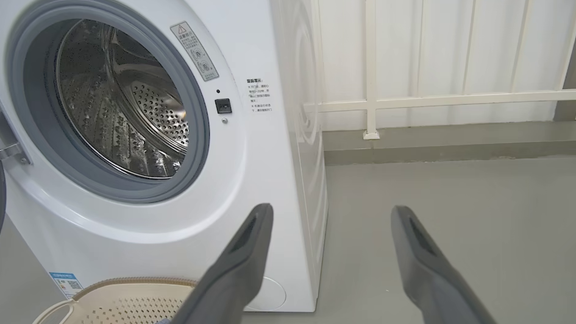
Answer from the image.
The spot at pixel <129, 72> is at a depth of twenty-nine inches.
In camera coordinates, the spot at pixel <392, 298> has a depth of twenty-five inches.
Of the spot at pixel <298, 120> and the spot at pixel <389, 177>, the camera is farther from the spot at pixel <389, 177>.
In this image, the depth of the spot at pixel <524, 0> is roughly thirty-nine inches.
The spot at pixel <524, 0> lies at a distance from the spot at pixel <400, 48> of about eighteen inches.
